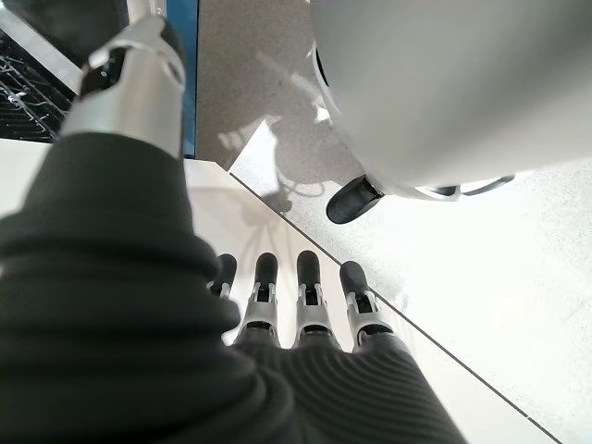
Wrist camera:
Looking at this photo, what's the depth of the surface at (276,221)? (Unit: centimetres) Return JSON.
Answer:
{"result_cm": 50.7}
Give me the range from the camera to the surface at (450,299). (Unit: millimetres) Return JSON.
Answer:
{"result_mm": 586}
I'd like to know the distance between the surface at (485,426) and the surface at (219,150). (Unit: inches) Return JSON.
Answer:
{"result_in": 25.3}
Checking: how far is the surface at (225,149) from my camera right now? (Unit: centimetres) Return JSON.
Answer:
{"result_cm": 66.9}
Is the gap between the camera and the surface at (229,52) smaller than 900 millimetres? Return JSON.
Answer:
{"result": true}
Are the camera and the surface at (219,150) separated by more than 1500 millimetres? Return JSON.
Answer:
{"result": false}
